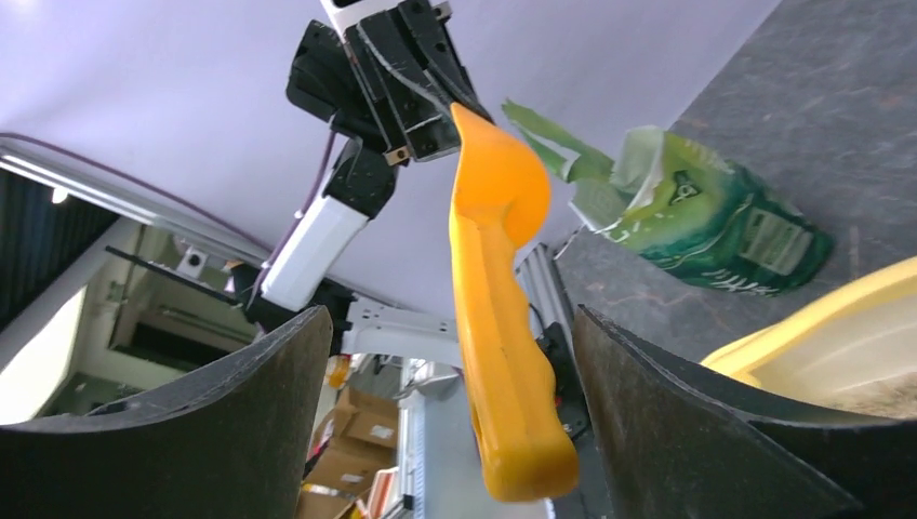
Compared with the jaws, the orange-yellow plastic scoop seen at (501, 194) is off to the right.
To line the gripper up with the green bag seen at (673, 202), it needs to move eighteen centimetres right.
